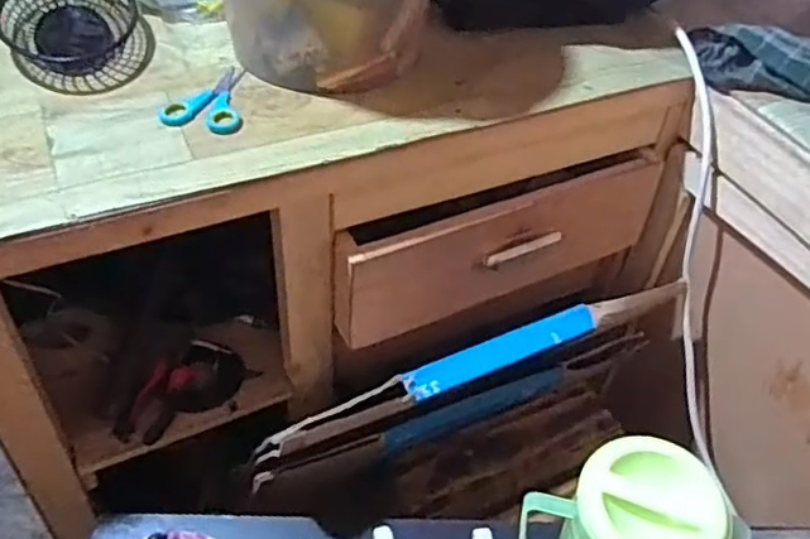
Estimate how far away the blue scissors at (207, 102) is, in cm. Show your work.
Edge pixels: (159, 120), (244, 70)
True span across the view: about 9.9 cm
Span in the image = sqrt((244 - 159)^2 + (120 - 70)^2) = 99 px
Focal length: about 720 px
Distance = focal length * true span / span in the image = 720 * 9.9 / 99 = 72.0 cm
